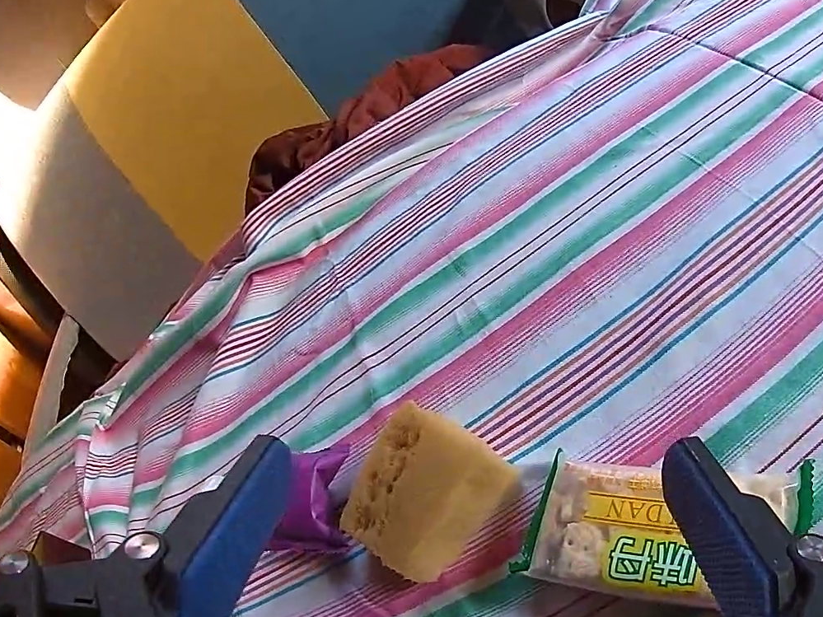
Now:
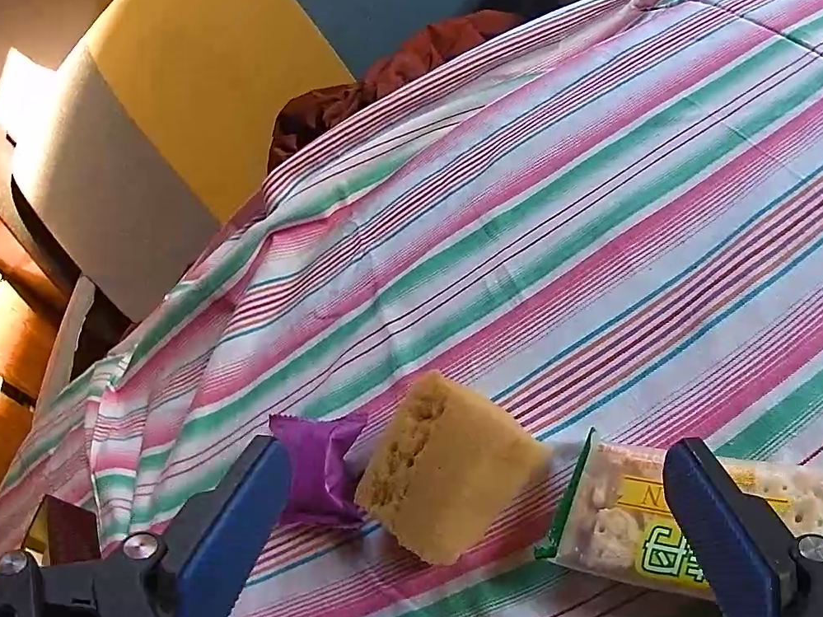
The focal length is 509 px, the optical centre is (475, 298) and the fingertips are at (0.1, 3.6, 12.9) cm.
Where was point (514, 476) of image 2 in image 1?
[488, 498]
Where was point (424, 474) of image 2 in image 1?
[404, 499]
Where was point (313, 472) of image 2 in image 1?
[300, 501]
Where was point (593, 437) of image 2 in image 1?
[560, 458]
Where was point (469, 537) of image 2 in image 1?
[449, 556]
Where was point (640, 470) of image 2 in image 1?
[604, 486]
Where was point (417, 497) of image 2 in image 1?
[398, 520]
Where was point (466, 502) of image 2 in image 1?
[445, 523]
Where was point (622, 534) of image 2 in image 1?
[589, 545]
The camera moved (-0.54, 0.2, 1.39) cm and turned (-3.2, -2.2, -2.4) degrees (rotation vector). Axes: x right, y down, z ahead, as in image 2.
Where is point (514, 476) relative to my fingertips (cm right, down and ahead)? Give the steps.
Match in image 1: (488, 498)
Lens distortion: too large to triangulate
Depth by eye: about 18.1 cm
Right of the camera: about 1.4 cm
Down from the camera: about 6.6 cm
Offset = (right, down, depth) - fingertips = (1.4, 6.6, 18.1) - (0.1, 3.6, 12.9) = (1.3, 3.0, 5.2) cm
Between the fingers? no
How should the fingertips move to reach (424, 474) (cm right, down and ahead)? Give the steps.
Match in image 1: (404, 499)
Lens distortion: too large to triangulate
Depth by eye: about 18.4 cm
Right of the camera: about -1.9 cm
Down from the camera: about 6.7 cm
Offset = (right, down, depth) - fingertips = (-1.9, 6.7, 18.4) - (0.1, 3.6, 12.9) = (-2.0, 3.1, 5.5) cm
Between the fingers? no
